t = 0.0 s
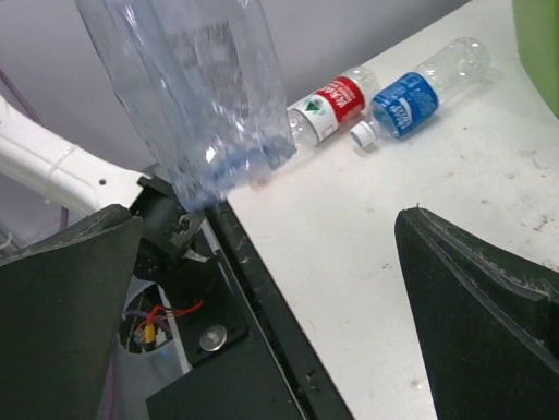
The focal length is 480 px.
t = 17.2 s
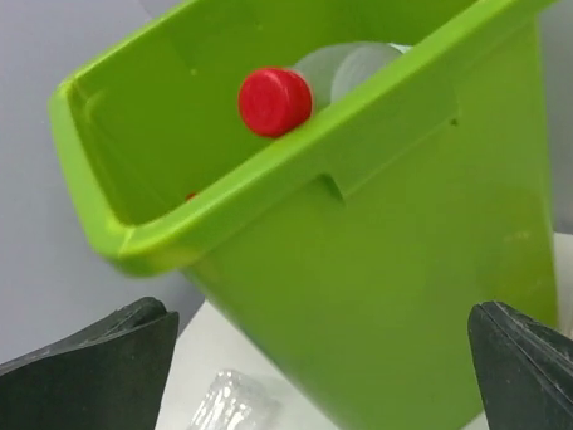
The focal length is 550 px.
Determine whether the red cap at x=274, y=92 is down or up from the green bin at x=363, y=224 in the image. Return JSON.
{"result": "up"}
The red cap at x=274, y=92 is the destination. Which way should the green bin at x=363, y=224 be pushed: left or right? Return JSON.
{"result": "left"}
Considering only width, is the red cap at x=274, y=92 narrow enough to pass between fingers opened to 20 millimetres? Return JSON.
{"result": false}
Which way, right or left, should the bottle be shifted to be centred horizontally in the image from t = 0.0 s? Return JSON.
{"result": "left"}
